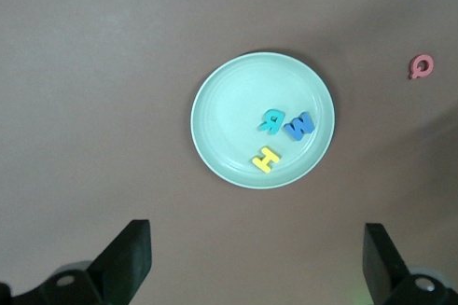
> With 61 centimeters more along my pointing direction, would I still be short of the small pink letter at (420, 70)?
no
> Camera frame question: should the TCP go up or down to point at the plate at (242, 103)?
up
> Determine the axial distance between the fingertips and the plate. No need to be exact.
35 centimeters
